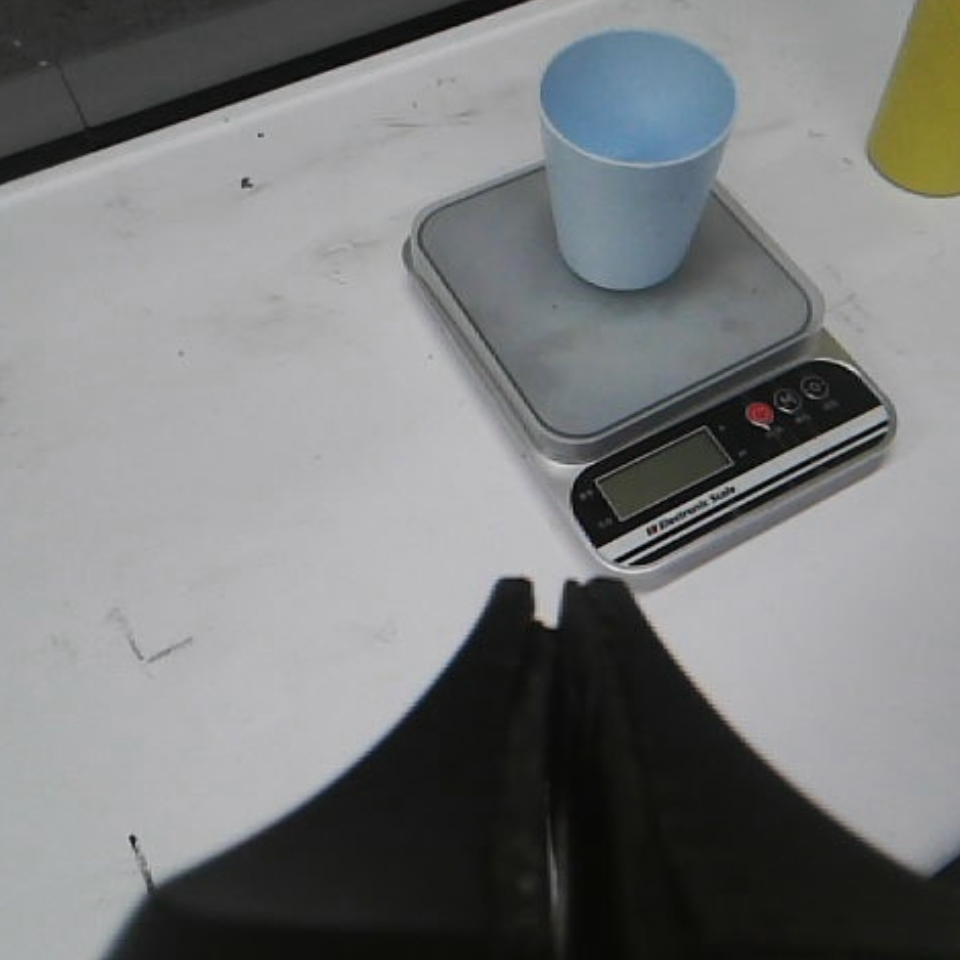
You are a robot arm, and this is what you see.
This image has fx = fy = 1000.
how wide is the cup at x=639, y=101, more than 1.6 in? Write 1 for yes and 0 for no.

1

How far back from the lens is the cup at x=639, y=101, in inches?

16.2 in.

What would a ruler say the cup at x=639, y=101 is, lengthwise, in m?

0.101 m.

